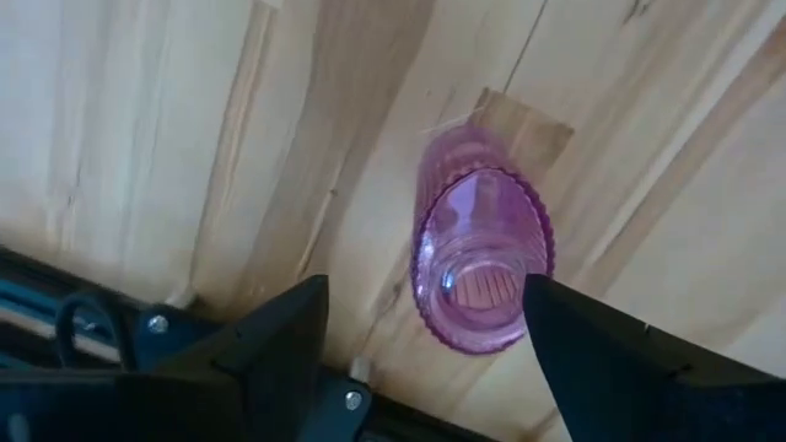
### Say the move that gets the fingers lined up with the loose pink vase at 483,260. (in cm)
Needs 1.6 cm to the right and 0.4 cm up to point at the loose pink vase at 483,260.

### Quick check: fingertips to the loose pink vase at 483,260, along the approach axis, how far, in cm?
Looks like 1.3 cm.

